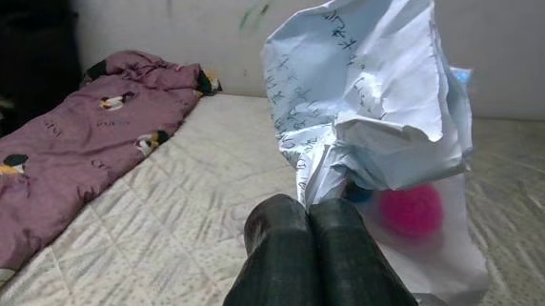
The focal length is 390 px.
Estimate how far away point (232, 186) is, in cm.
88.3
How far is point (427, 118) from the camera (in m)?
0.099
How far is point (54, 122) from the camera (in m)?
1.096
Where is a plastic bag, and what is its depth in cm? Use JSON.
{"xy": [368, 98], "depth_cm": 12.4}
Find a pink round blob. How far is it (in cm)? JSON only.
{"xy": [411, 213], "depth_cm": 12.2}
